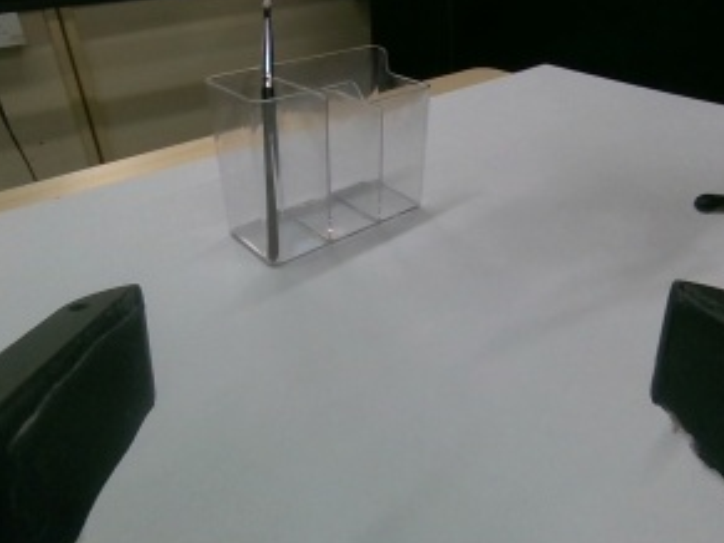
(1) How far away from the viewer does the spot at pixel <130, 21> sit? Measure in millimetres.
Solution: Around 1350 mm.
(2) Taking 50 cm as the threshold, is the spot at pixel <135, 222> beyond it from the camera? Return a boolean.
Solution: False
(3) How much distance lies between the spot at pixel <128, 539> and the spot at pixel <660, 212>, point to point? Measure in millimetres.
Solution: Around 378 mm.
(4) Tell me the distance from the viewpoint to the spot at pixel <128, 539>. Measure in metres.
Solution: Around 0.187 m.
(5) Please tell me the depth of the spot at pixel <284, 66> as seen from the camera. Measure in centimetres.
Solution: Around 32.9 cm.
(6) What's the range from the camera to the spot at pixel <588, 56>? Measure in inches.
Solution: Around 46.7 in.
